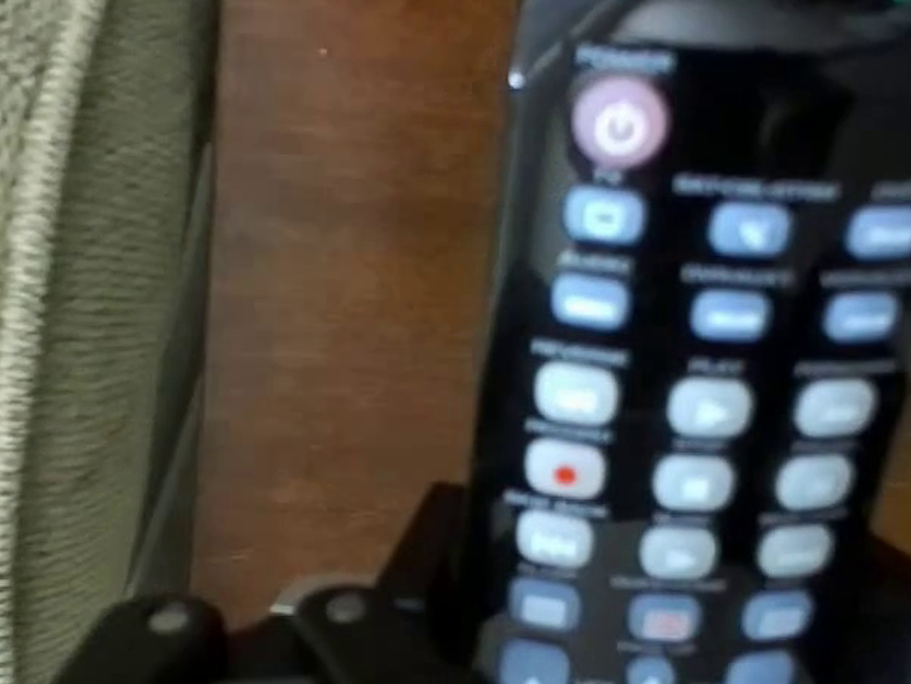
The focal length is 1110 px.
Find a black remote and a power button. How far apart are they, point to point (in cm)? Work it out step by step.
Black remote: pixel (758, 68), depth: about 10.3 cm
Power button: pixel (618, 106), depth: about 10.7 cm
Difference in the image plane: about 1.3 cm
Depth difference = 10.7 - 10.3 = 0.4 cm
Total distance = sqrt(difference in the image plane^2 + depth difference^2) = sqrt(1.3^2 + 0.4^2) = 1.4 cm
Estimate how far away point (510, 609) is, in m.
0.135
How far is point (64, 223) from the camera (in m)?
0.223
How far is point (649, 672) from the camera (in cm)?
13.6
